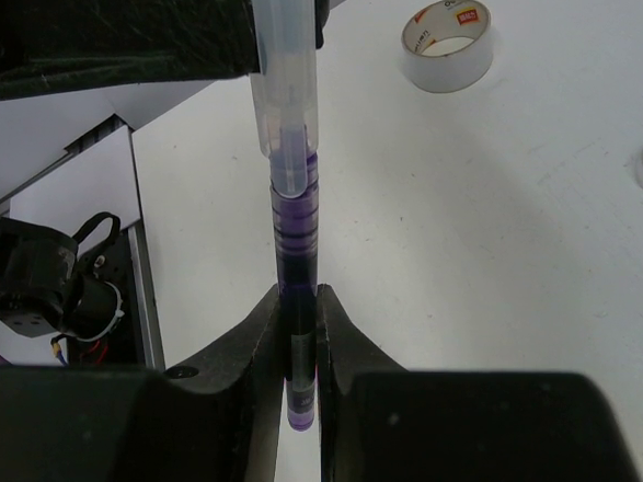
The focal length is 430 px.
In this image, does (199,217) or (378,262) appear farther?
(199,217)

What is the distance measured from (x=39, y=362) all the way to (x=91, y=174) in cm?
26.2

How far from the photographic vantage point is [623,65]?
37.8cm

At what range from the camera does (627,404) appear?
270 mm

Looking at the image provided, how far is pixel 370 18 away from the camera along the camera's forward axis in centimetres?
53.7

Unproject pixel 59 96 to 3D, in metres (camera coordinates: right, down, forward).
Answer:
(-0.363, -0.200, 0.592)

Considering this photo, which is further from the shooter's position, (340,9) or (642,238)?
(340,9)

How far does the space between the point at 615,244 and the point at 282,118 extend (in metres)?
0.33

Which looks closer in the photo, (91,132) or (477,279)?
(477,279)

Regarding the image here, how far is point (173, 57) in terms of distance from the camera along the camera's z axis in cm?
7.0

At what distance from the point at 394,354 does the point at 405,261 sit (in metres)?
0.08

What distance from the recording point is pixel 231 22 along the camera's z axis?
0.06 metres

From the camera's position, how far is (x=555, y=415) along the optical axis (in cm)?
3.2

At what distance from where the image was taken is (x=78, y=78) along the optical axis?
0.280 feet

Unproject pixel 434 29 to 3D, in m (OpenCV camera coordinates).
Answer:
(0.120, -0.226, 0.457)

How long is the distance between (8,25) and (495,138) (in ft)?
1.25

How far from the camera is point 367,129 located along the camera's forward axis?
455mm

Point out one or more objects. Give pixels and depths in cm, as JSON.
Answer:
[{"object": "purple pen", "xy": [298, 251], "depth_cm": 9.9}, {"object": "beige tape roll", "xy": [445, 44], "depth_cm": 46.5}]
